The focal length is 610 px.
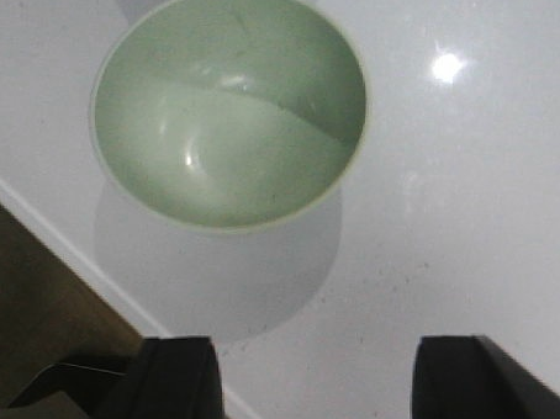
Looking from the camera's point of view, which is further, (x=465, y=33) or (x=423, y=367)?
(x=465, y=33)

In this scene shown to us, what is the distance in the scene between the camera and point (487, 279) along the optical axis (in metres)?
0.318

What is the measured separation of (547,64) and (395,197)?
0.123m

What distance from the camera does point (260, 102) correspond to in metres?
0.344

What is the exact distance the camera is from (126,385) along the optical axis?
93 millimetres

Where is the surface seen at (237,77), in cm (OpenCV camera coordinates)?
(-2.4, -7.4, 34.2)

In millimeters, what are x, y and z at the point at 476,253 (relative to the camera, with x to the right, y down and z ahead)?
(106, 23, 323)

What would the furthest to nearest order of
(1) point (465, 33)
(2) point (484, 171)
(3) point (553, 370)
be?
(1) point (465, 33)
(2) point (484, 171)
(3) point (553, 370)

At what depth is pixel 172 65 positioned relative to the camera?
32.8 cm

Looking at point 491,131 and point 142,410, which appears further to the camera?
point 491,131

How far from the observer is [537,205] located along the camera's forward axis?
32.8 cm

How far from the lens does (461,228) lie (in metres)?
0.327

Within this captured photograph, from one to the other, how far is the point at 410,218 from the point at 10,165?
23.1cm

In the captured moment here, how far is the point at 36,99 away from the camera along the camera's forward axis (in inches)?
14.67

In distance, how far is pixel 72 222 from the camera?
34.7 centimetres

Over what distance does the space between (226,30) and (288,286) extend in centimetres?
13.9

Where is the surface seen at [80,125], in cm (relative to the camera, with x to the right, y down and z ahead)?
(-11.7, -4.9, 36.4)

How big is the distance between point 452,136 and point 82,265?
219 mm

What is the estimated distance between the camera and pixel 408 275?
321 millimetres

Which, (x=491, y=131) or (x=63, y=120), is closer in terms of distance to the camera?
(x=491, y=131)

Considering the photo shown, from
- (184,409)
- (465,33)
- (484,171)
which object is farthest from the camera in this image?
(465,33)

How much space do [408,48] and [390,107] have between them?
0.041 metres

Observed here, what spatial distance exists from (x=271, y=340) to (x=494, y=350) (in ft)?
0.740
